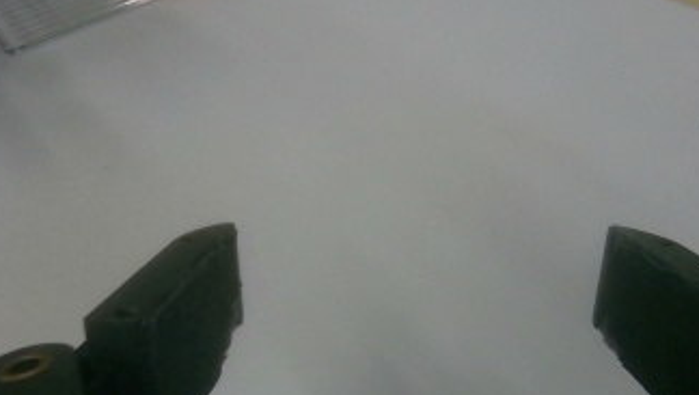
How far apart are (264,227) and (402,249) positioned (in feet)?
0.210

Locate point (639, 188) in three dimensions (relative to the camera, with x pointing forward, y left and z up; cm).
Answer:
(21.8, -14.0, 0.4)

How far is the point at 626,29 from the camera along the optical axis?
0.304m

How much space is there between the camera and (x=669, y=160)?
0.228 m

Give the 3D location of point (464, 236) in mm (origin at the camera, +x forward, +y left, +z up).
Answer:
(207, -52, -17)

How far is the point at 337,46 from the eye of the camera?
0.309 metres

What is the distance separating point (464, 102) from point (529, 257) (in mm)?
106

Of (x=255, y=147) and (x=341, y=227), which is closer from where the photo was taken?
(x=341, y=227)

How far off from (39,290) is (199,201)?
0.075 metres

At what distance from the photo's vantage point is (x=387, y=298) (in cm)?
19.0

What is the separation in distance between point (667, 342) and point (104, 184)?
24.5 cm

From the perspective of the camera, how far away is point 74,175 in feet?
0.809

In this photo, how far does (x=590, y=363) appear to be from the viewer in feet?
0.548

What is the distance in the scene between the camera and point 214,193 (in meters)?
0.233

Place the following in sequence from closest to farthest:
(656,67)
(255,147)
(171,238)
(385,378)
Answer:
(385,378) → (171,238) → (255,147) → (656,67)

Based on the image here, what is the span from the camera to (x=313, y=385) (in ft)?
0.557

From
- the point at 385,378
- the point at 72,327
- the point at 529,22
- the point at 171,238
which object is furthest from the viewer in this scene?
the point at 529,22

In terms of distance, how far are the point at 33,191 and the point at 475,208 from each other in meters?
0.218

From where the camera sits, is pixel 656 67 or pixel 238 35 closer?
pixel 656 67

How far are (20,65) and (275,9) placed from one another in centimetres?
16.8

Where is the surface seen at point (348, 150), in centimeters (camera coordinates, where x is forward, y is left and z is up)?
(24.7, 0.0, 2.5)

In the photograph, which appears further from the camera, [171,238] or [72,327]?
[171,238]

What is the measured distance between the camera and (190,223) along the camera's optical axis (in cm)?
22.2
